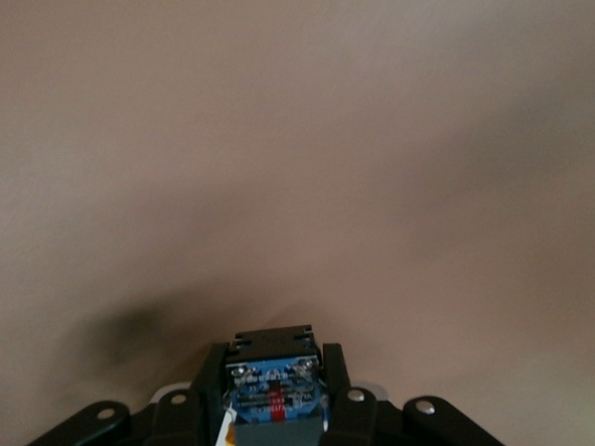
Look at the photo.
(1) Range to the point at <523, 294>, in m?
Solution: 0.413
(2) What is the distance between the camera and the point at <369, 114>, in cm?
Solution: 35.3
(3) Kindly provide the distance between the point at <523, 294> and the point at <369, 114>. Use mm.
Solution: 256
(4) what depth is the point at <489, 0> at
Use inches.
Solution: 13.1
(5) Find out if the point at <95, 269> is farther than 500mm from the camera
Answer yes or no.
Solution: no
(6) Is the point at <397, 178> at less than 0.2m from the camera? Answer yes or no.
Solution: no
